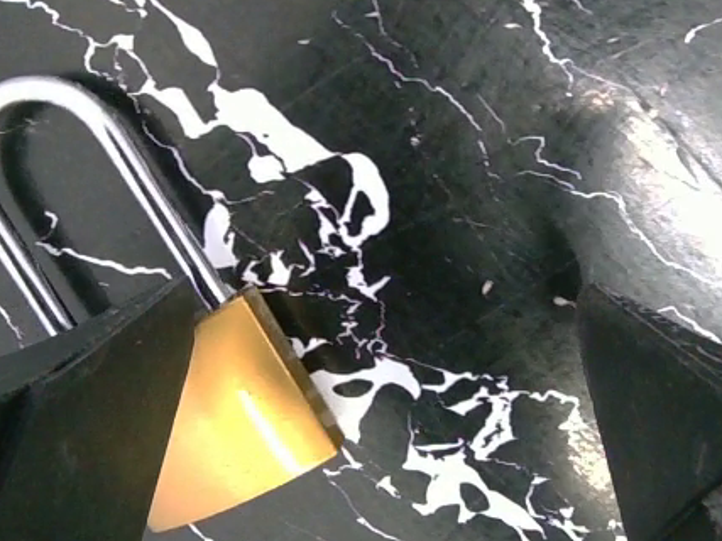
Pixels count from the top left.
Prompt: Is the separation between the brass padlock and the tool tip below 100 millimeters?
Response: Yes

